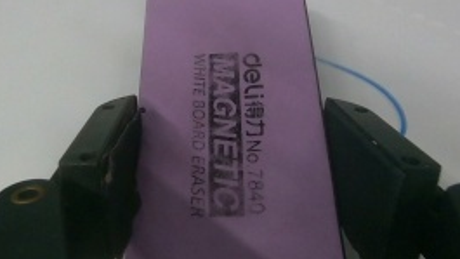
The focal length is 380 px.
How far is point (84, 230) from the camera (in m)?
0.071
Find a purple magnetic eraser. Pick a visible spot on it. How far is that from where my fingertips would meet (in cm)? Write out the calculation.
Where the fingertips would meet: at (221, 136), depth ≈ 11.2 cm
Purple magnetic eraser: at (235, 252), depth ≈ 7.7 cm
Ahead = object depth - fingertip depth = 7.7 - 11.2 = -3.5 cm
Right of the fingertips ≈ 0.0 cm
Down from the fingertips ≈ 2.1 cm
Distance = √(ahead² + right² + down²) = √((-3.5)² + 0.0² + 2.1²) = 4.1 cm
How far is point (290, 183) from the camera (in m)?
0.081
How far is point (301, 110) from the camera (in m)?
0.086
